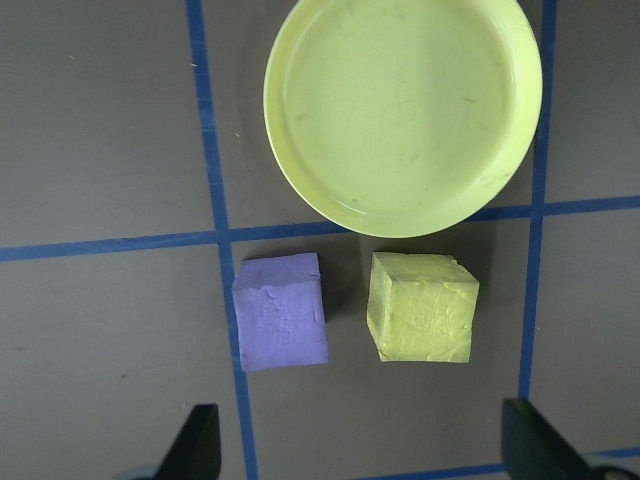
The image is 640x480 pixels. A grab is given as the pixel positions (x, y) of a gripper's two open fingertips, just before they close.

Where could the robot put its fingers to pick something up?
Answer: [[226, 315], [338, 302]]

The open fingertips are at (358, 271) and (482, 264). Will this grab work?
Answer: Yes

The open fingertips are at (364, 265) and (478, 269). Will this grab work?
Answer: Yes

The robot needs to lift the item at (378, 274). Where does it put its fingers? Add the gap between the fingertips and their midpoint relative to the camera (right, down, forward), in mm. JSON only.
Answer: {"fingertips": [[363, 294], [474, 272]], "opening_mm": 80, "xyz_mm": [67, 31, 327]}

